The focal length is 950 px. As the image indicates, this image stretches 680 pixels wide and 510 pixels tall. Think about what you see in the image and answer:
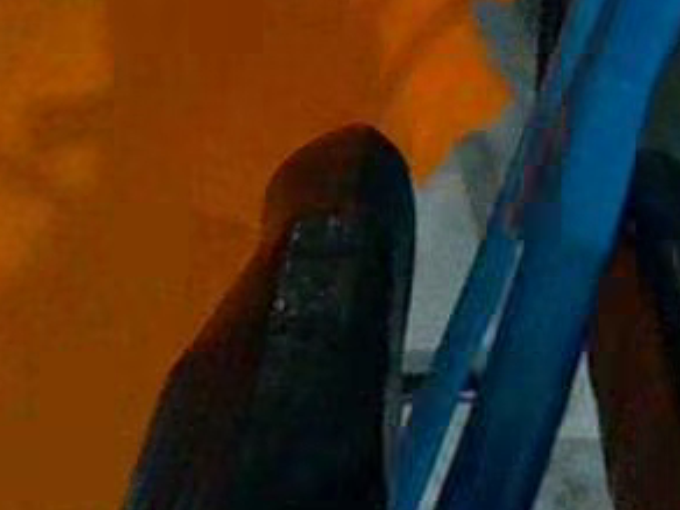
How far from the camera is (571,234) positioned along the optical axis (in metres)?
0.072

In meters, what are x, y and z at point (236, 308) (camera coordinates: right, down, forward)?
(-0.008, 0.004, 0.072)

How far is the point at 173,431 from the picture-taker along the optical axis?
0.220 feet

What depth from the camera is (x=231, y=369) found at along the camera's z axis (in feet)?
0.222

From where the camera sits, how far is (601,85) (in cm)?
7.2

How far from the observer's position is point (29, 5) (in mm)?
202

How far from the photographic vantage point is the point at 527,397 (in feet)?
0.240

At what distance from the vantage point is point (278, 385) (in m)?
0.065

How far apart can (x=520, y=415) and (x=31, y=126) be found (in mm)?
167

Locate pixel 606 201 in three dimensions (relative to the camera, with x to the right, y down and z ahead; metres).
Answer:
(0.021, -0.004, 0.073)

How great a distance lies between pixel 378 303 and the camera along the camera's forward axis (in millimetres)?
72

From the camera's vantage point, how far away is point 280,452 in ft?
0.205

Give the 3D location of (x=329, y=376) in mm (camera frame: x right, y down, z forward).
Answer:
(0, 8, 66)

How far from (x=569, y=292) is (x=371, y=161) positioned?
0.024 m

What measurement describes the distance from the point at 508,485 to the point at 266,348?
0.072 feet
